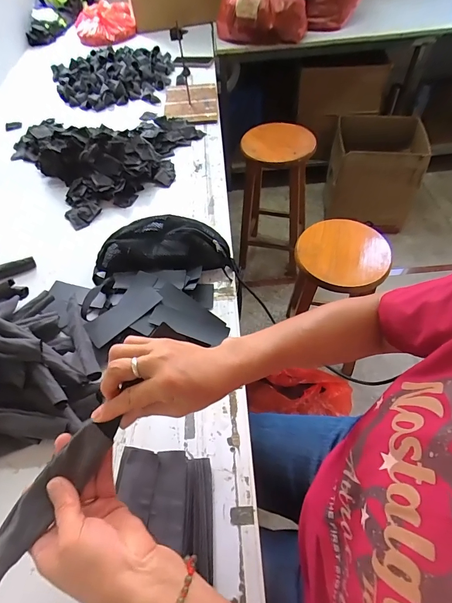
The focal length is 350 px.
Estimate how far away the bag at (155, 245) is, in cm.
76.2
